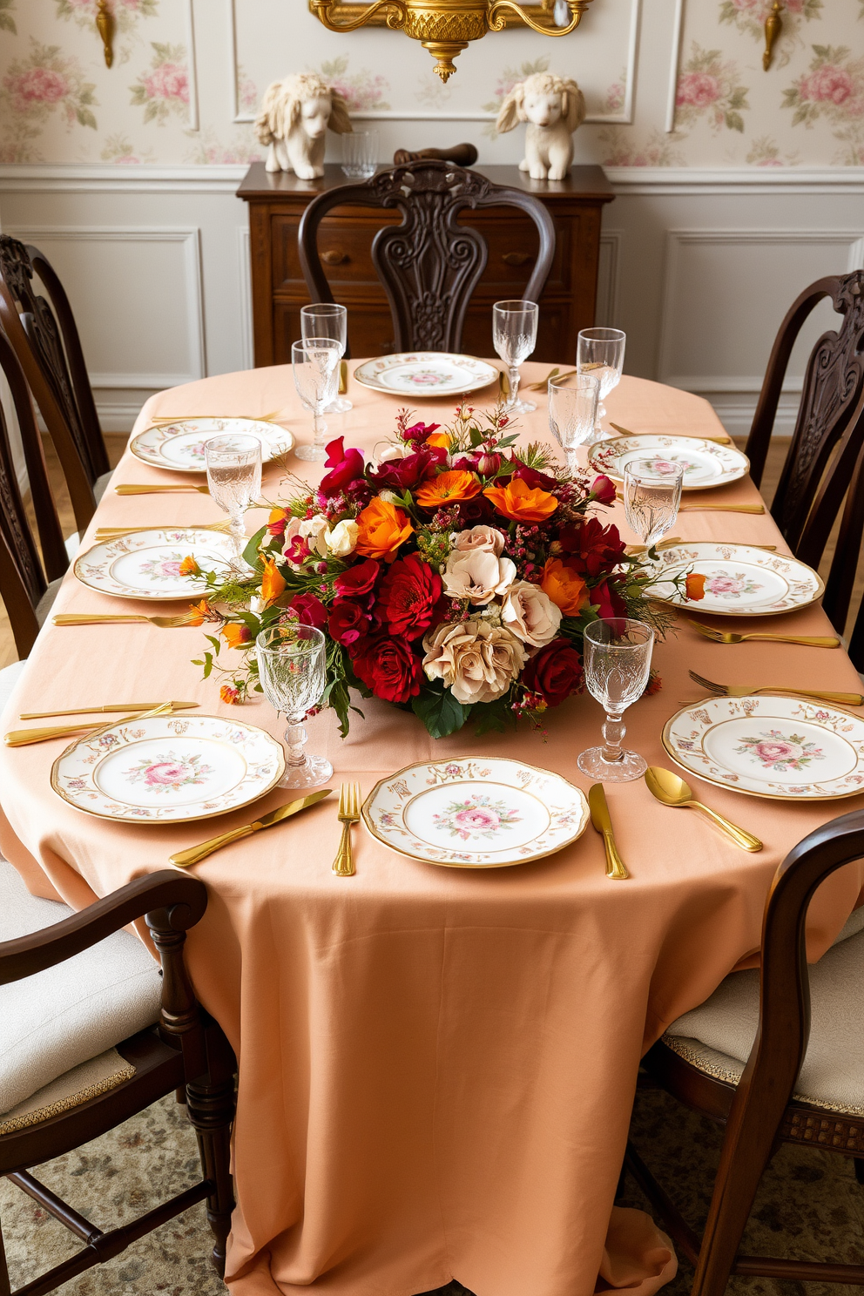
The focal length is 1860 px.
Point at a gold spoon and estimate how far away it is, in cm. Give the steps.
Position in the image: (685, 797)
Edges: (645, 772), (760, 849)
Span in pixels = sqrt((760 - 645)**2 + (849 - 772)**2) = 138 px
Physical span ~ 15.5 cm
Depth = focal length * physical span / span in pixels = 1860 * 15.5 / 138 = 208.9 cm
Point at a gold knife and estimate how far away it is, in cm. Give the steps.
Position in the image: (245, 830)
Edges: (172, 863), (332, 789)
Span in pixels = sqrt((332 - 172)**2 + (863 - 789)**2) = 176 px
Physical span ~ 18.7 cm
Depth = focal length * physical span / span in pixels = 1860 * 18.7 / 176 = 197.6 cm
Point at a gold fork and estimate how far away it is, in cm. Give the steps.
Position in the image: (766, 637)
Edges: (693, 629), (838, 643)
Span in pixels = sqrt((838 - 693)**2 + (643 - 629)**2) = 146 px
Physical span ~ 18.9 cm
Depth = focal length * physical span / span in pixels = 1860 * 18.9 / 146 = 240.8 cm
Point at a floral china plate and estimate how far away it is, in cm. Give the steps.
Position in the image: (167, 770)
Edges: (50, 778), (284, 759)
Span in pixels = sqrt((284 - 50)**2 + (778 - 759)**2) = 235 px
Physical span ~ 26.5 cm
Depth = focal length * physical span / span in pixels = 1860 * 26.5 / 235 = 209.7 cm
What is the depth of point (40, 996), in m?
2.11
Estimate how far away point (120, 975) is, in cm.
214.2
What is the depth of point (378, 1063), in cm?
206.7
